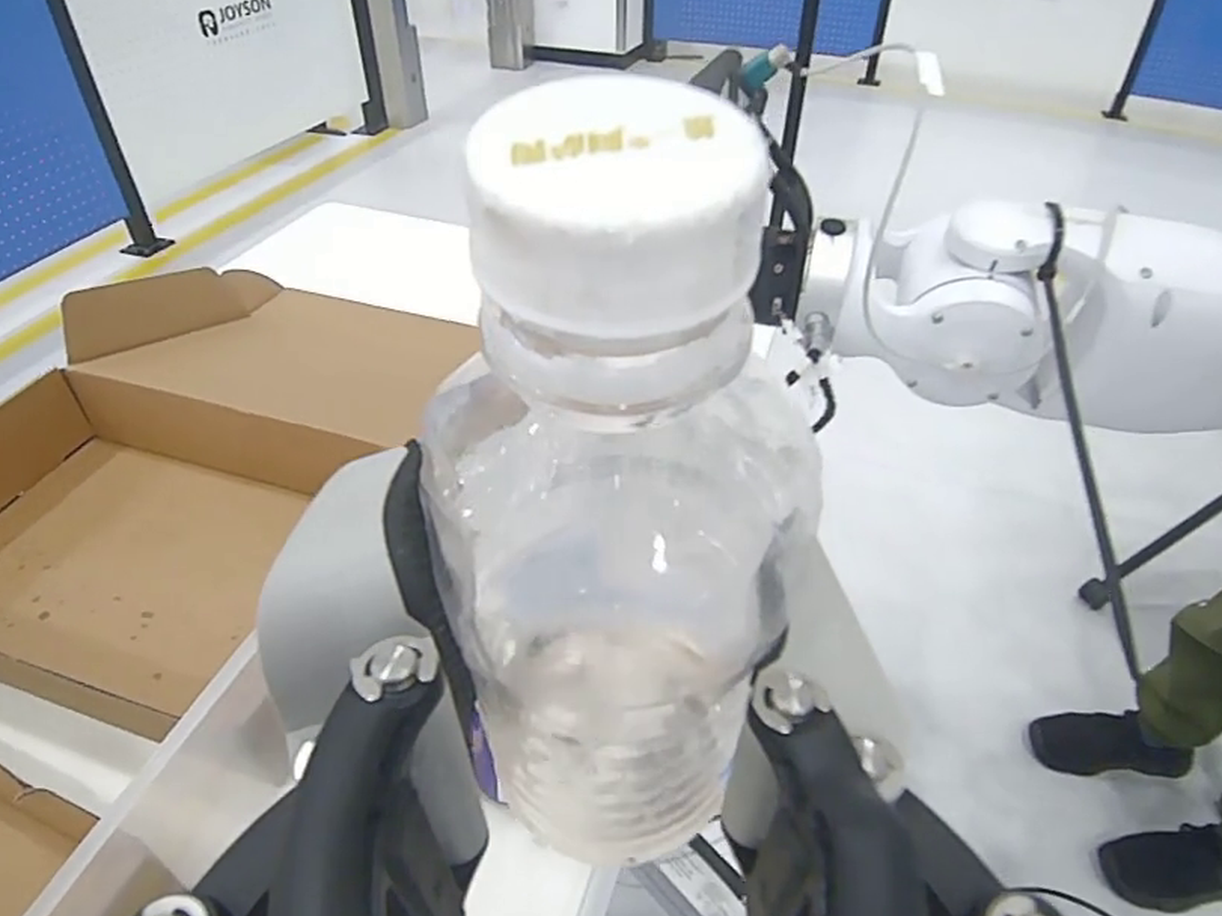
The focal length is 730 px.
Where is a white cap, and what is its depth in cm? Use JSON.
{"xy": [615, 190], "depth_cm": 7.0}
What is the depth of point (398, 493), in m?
0.12
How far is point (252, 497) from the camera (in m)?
0.53
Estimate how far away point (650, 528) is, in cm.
9.0
